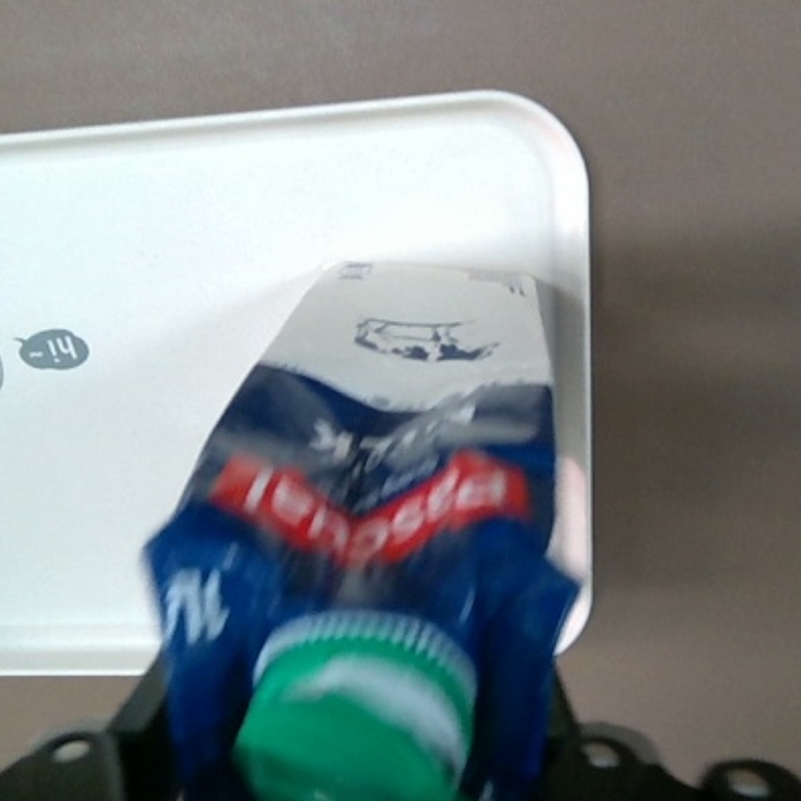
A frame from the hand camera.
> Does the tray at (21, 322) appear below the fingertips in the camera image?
No
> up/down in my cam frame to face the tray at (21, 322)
Up
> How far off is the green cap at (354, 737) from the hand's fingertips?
About 78 mm
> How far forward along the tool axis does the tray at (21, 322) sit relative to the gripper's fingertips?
About 143 mm
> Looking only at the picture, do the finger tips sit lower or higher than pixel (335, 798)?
Higher
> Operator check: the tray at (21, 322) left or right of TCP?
Left
